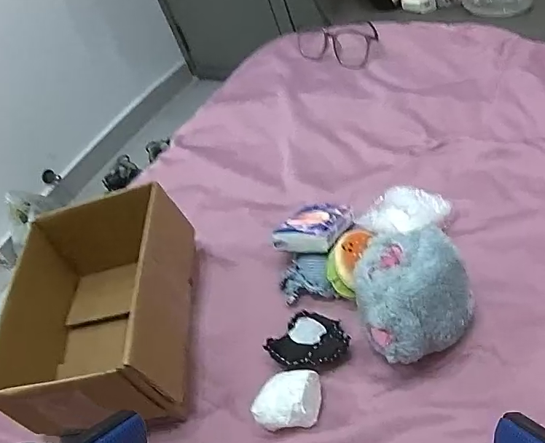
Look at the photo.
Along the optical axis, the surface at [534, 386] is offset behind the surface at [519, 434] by 21.3 centimetres.
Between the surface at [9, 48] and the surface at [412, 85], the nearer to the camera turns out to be the surface at [412, 85].
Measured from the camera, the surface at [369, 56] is 68.3 centimetres away.
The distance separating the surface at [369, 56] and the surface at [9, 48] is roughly 113.4 centimetres.
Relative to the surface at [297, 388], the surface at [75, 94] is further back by 119.9 centimetres.
